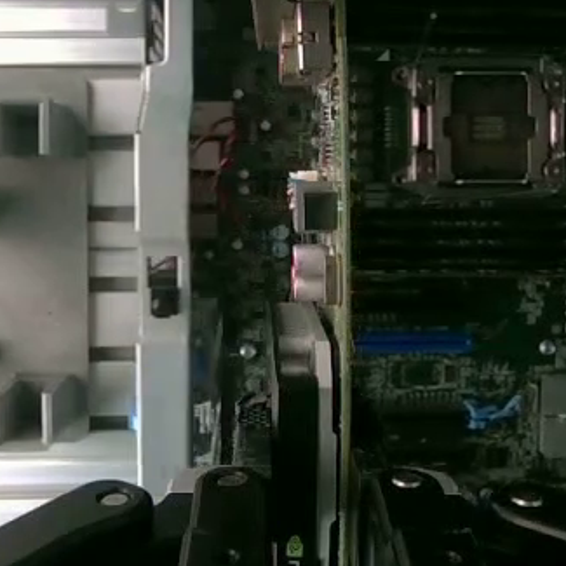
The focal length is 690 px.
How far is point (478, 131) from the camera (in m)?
0.371
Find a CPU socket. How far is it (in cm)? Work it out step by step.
Position in the image: (488, 117)
Edge pixels: (410, 125), (563, 125)
Size in pixels = 563 - 410 = 153 px
Physical size ≈ 8.4 cm
Depth = focal length * physical size / size in pixels = 690 * 8.4 / 153 = 37.9 cm
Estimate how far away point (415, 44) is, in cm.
37.0
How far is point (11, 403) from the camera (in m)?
0.361
